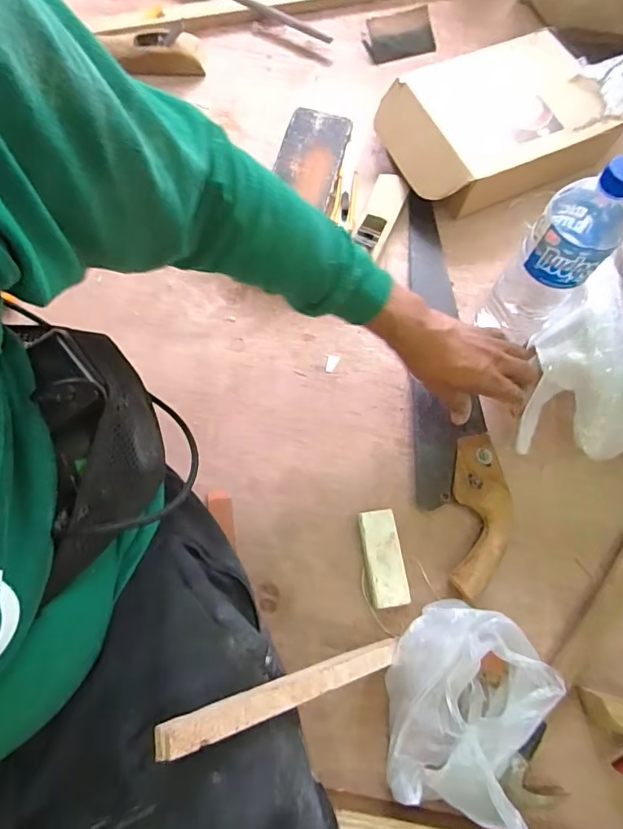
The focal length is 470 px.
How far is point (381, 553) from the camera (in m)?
0.521
